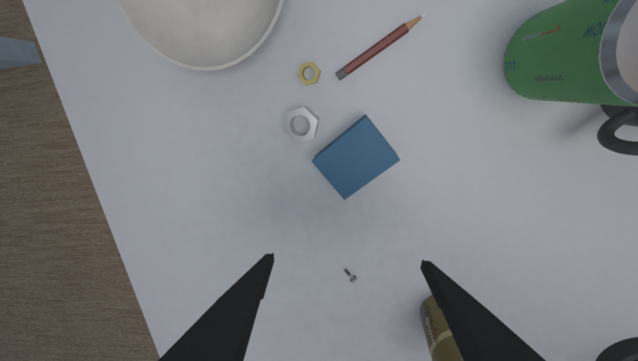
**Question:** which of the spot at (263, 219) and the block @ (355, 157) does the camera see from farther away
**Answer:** The spot at (263, 219) is further.

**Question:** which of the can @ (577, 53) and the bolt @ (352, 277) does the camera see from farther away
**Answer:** The bolt is further.

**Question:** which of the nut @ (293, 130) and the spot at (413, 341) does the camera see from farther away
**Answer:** The spot at (413, 341) is further.

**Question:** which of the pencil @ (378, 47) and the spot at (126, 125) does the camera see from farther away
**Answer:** The spot at (126, 125) is further.

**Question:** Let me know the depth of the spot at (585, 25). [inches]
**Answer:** Somewhere near 6.0 inches.

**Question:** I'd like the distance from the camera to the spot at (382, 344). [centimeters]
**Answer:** 36.4 centimeters, roughly.

